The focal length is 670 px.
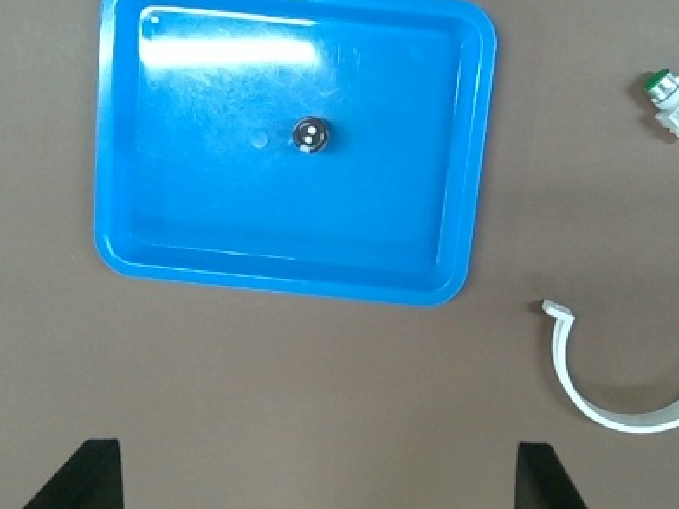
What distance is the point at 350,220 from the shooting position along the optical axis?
2.011 ft

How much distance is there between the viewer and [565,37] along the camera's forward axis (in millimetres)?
570

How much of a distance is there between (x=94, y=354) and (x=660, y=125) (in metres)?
0.566

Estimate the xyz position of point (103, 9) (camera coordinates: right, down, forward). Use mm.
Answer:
(-196, -204, 553)

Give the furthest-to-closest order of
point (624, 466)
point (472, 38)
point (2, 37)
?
point (624, 466), point (2, 37), point (472, 38)

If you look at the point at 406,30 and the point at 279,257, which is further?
the point at 279,257

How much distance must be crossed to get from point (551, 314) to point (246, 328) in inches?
11.08

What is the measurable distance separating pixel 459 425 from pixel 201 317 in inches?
10.55

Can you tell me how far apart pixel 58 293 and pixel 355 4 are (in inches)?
15.06

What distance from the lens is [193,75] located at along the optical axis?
0.591 m

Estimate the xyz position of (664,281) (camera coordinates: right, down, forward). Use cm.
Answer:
(30.1, 2.5, 61.2)

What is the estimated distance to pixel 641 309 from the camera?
24.37 inches

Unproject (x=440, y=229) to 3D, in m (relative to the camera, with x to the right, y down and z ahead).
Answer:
(0.092, -0.023, 0.609)

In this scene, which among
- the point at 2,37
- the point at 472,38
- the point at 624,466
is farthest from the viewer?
the point at 624,466

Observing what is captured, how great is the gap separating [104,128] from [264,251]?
175mm

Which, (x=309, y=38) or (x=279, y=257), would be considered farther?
(x=279, y=257)

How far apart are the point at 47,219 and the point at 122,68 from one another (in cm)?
16.0

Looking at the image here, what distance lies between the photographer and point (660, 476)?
0.654 meters

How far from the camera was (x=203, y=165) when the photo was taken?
1.996 feet

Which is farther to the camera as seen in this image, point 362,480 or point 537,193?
point 362,480

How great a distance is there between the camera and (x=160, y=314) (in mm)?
642

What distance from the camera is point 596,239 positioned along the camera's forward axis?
23.91 inches

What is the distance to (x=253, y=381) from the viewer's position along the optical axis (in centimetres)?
65.2
